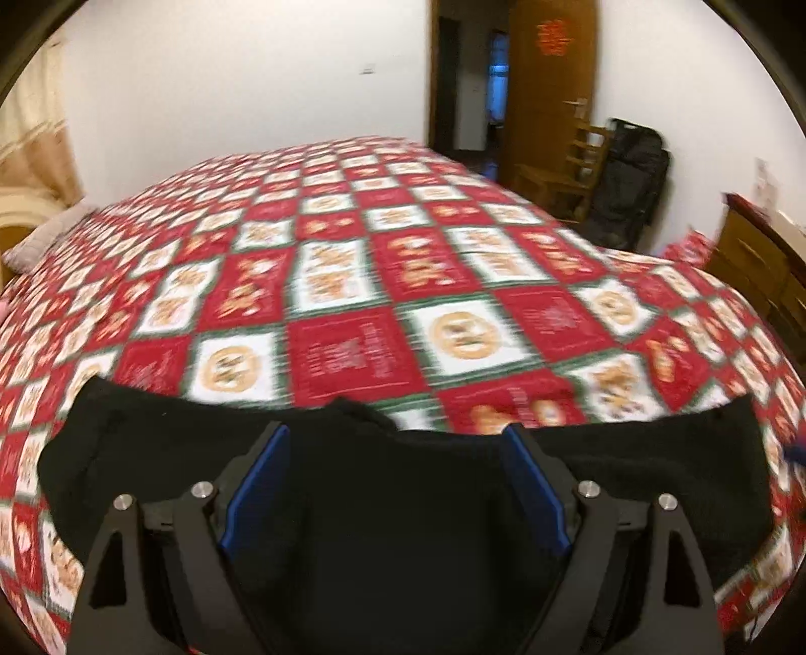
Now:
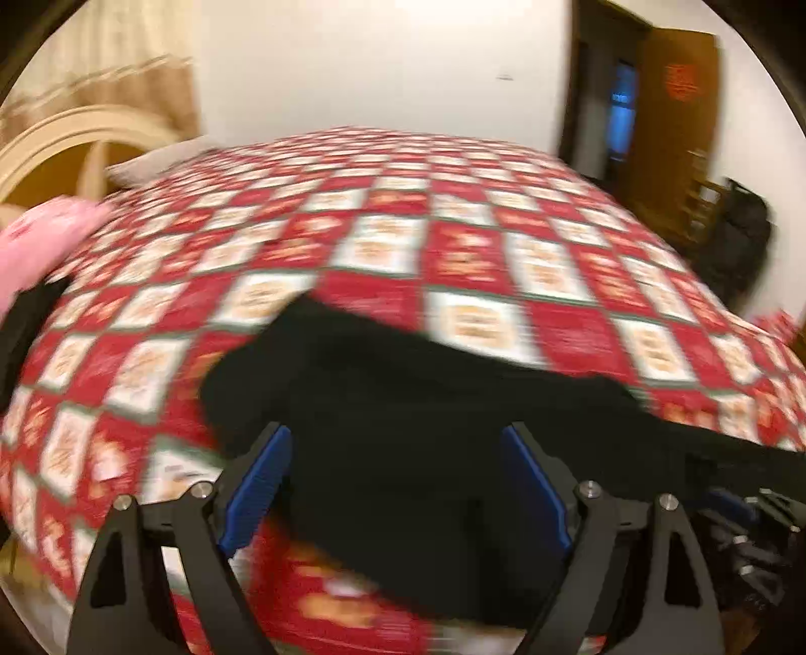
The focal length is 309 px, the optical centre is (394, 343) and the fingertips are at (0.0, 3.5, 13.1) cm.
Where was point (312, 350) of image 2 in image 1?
[96, 429]
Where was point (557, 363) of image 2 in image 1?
[301, 391]
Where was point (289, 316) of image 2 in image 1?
[83, 400]
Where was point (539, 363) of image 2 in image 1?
[277, 397]
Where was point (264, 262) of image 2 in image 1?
[95, 343]
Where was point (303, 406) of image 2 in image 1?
[99, 477]
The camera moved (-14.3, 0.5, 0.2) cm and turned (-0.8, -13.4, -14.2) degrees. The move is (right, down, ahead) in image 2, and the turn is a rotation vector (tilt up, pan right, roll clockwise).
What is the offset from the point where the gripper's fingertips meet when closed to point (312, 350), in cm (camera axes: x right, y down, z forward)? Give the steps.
In image 1: (96, 429)
Lens distortion: too large to triangulate
Depth by eye ≈ 19.2 cm
Right of the camera = (x - centre x) · depth / focal length = (312 - 394) · 19.2 / 309 = -5.1 cm
Down from the camera = (y - centre y) · depth / focal length = (350 - 343) · 19.2 / 309 = 0.4 cm
Offset = (right, down, depth) - fingertips = (-5.1, 0.4, 19.2) - (0.0, 3.5, 13.1) = (-5.1, -3.1, 6.1) cm
Between the fingers? no
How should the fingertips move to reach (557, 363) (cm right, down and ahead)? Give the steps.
In image 1: (301, 391)
Lens distortion: too large to triangulate
Depth by eye ≈ 21.8 cm
Right of the camera ≈ 12.8 cm
Down from the camera ≈ 1.5 cm
Offset = (right, down, depth) - fingertips = (12.8, 1.5, 21.8) - (0.0, 3.5, 13.1) = (12.8, -2.0, 8.7) cm
Between the fingers? no
